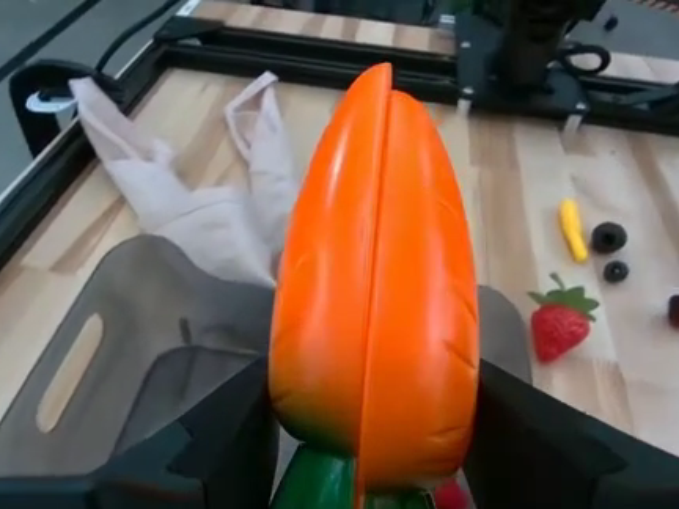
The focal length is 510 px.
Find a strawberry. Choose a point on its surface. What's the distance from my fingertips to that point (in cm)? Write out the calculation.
Where the fingertips would meet: at (361, 377), depth ≈ 11.0 cm
Strawberry: at (563, 316), depth ≈ 30.2 cm
Forward = object depth − fingertip depth = 30.2 − 11.0 = 19.2 cm
Right of the fingertips ≈ 13.8 cm
Down from the fingertips ≈ -0.2 cm
Total distance = √(forward² + right² + down²) = √(19.2² + 13.8² + (-0.2)²) = 23.6 cm
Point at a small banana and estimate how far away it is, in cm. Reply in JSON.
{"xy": [569, 220], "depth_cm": 39.1}
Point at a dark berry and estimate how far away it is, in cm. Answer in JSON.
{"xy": [609, 233], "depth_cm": 37.1}
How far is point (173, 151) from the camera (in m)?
0.397
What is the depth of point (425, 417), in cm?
8.0
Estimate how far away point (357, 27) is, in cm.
61.4
